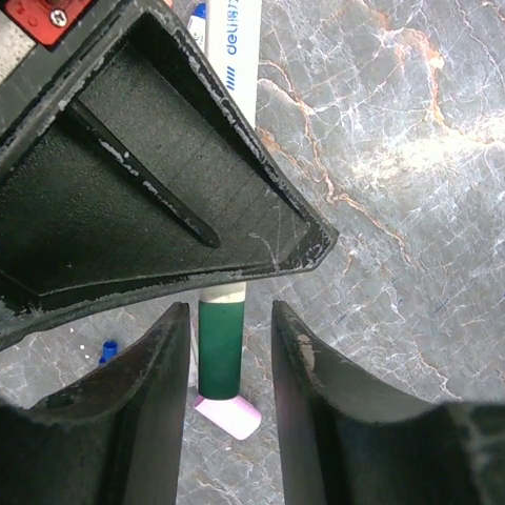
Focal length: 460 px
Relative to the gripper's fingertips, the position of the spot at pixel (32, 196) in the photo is higher.
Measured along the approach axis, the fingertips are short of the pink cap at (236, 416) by 21 millimeters.
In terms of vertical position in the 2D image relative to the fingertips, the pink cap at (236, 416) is further down.
